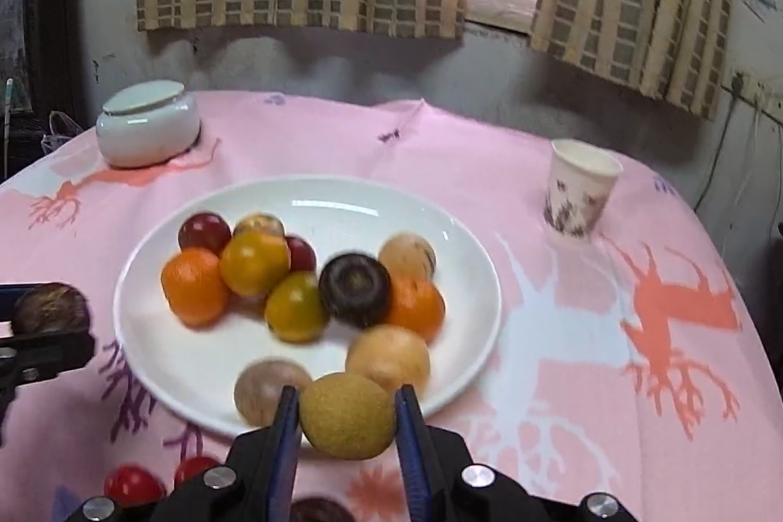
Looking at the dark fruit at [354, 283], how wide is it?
0.040 m.
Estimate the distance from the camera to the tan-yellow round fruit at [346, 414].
0.108 m.
